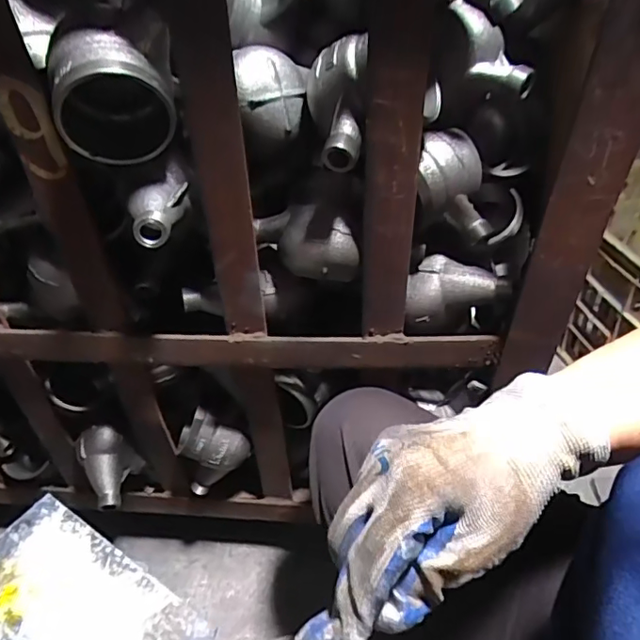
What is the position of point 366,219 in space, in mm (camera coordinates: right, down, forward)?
(37, -80, 423)

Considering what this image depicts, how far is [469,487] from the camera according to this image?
0.756ft

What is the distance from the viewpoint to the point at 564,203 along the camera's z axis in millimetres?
385

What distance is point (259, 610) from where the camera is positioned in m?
0.762

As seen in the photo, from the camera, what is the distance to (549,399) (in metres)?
0.280

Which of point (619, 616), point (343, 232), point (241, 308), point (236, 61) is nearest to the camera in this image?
point (619, 616)

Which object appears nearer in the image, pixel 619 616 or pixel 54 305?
pixel 619 616

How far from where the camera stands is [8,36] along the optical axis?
0.349 m

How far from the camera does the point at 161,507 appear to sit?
75.2 cm

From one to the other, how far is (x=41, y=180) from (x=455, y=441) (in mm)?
376

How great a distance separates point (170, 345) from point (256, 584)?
1.501 ft

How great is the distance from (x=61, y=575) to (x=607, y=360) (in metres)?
0.498

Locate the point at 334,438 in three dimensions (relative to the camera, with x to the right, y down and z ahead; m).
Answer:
(0.013, 0.109, 0.486)

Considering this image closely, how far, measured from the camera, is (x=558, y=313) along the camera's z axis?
0.465 meters

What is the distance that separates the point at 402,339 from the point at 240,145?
0.749 feet

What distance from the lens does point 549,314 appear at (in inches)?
18.35

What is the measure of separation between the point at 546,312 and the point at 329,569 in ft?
1.872

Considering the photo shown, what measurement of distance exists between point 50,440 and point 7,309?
21.5 cm

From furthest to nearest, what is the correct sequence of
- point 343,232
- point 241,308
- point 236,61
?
point 241,308, point 343,232, point 236,61

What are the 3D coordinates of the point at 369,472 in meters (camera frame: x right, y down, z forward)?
(0.024, 0.073, 0.255)

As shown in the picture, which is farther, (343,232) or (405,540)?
(343,232)

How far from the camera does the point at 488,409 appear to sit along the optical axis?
0.282 m

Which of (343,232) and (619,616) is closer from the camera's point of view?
(619,616)
